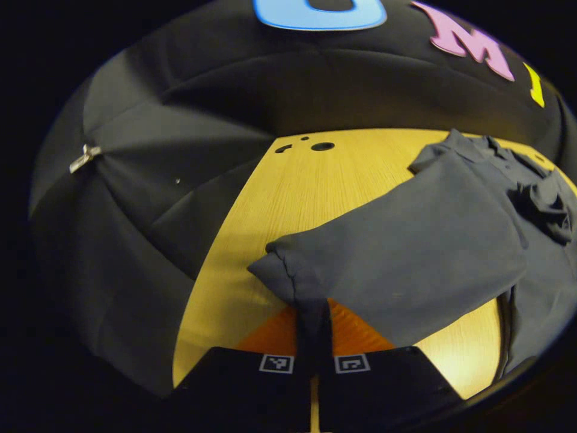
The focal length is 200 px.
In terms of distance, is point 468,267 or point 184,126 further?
point 184,126

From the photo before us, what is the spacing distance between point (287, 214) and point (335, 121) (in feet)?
1.254

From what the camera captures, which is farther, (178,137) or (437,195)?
(178,137)

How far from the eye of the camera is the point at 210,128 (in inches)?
17.54

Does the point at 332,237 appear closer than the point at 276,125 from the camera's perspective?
Yes

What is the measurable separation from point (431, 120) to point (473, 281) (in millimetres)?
542

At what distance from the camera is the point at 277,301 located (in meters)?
0.152

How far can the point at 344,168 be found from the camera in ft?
1.023

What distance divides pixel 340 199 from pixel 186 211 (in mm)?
453

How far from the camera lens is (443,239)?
139 mm

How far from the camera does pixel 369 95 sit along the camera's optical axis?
0.360m

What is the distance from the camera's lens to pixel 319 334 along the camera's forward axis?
0.302ft

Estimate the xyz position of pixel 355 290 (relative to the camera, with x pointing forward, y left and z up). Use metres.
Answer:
(0.137, -0.052, -0.068)

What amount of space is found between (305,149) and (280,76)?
0.731 feet

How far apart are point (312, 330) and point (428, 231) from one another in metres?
0.151

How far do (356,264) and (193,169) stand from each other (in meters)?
0.509

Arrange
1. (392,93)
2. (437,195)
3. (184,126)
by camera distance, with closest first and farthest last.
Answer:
(437,195)
(392,93)
(184,126)

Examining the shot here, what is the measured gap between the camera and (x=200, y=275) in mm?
198

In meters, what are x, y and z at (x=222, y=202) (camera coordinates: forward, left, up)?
(0.565, 0.205, 0.049)

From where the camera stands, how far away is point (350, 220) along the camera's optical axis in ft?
0.642

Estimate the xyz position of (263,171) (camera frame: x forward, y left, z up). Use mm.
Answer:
(379, 52, 104)

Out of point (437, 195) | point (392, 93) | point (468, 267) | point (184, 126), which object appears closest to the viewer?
point (468, 267)

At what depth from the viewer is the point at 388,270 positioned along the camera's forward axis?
0.142 metres
